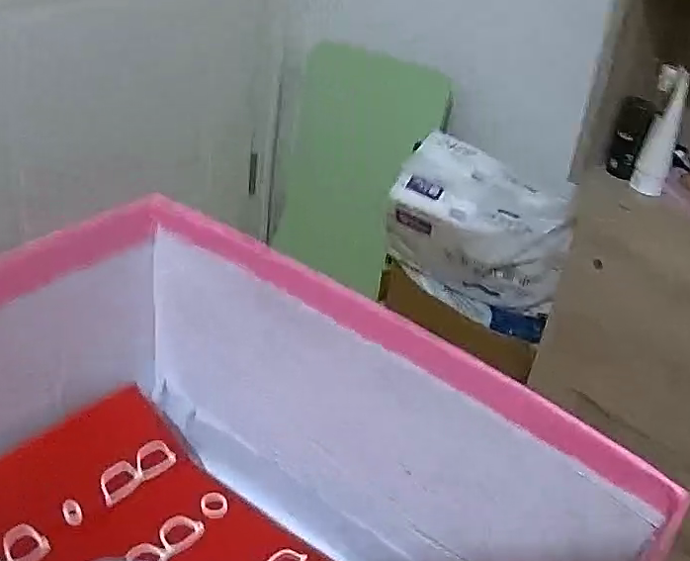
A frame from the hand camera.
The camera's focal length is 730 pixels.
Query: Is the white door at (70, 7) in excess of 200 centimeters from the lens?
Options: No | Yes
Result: No
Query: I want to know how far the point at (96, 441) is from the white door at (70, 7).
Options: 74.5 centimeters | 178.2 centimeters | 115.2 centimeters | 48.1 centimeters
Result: 115.2 centimeters
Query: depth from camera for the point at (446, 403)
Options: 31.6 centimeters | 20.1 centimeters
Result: 20.1 centimeters
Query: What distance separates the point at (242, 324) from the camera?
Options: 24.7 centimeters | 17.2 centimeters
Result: 24.7 centimeters
